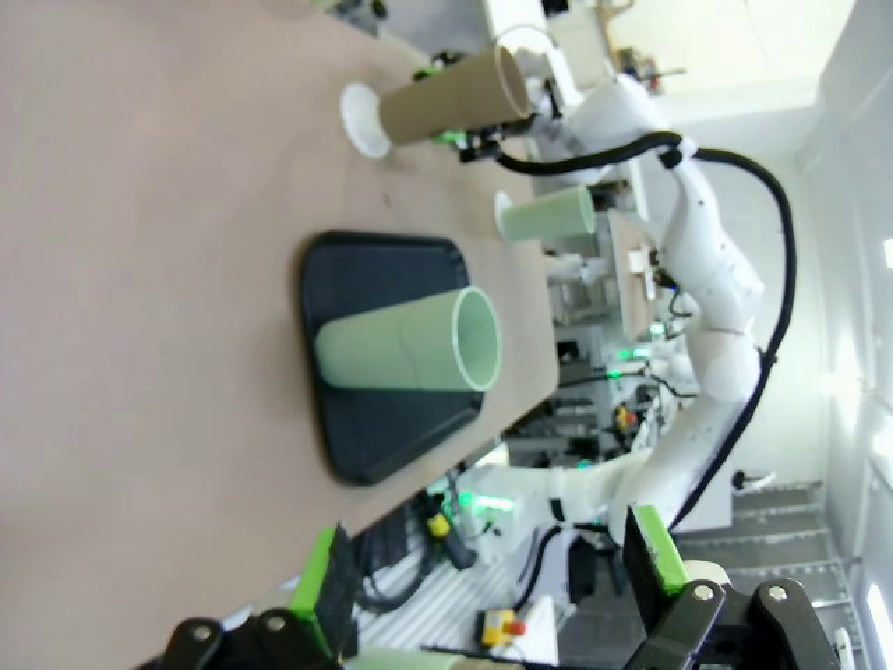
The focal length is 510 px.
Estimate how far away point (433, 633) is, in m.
0.85
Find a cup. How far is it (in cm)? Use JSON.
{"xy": [436, 342], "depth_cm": 39.0}
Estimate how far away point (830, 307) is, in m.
3.66
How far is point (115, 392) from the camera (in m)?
0.30
